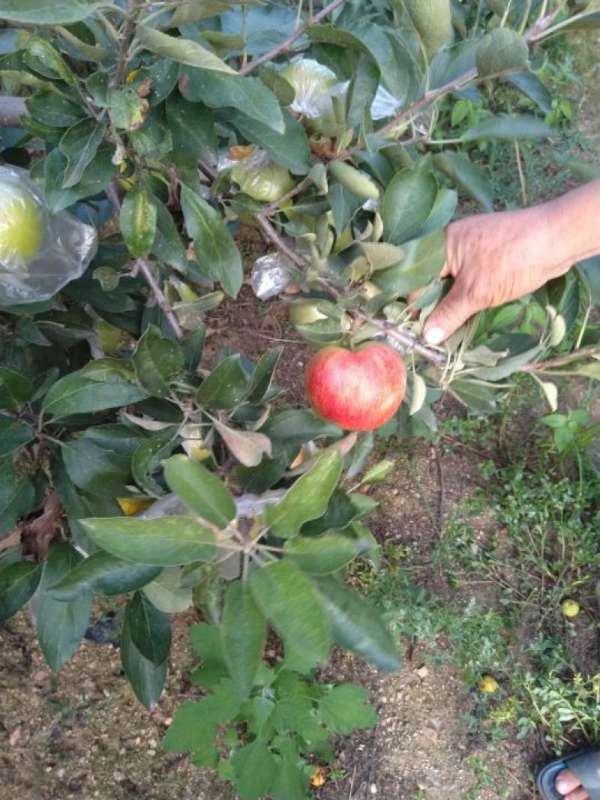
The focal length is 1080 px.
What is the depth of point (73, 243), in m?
0.933
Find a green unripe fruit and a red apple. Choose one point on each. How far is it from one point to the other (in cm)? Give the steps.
Green unripe fruit: pixel (262, 181), depth ≈ 87.9 cm
Red apple: pixel (356, 385), depth ≈ 85.1 cm
Difference across the image ≈ 18.3 cm
Depth difference = 87.9 - 85.1 = 2.8 cm
Straight-line distance = √(difference across the image² + depth difference²) = √(18.3² + 2.8²) = 18.5 cm
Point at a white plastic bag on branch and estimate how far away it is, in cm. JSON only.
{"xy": [325, 91], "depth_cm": 85.0}
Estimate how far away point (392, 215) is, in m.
0.852
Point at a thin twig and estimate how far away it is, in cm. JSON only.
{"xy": [361, 316], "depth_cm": 86.0}
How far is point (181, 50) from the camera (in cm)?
64.5
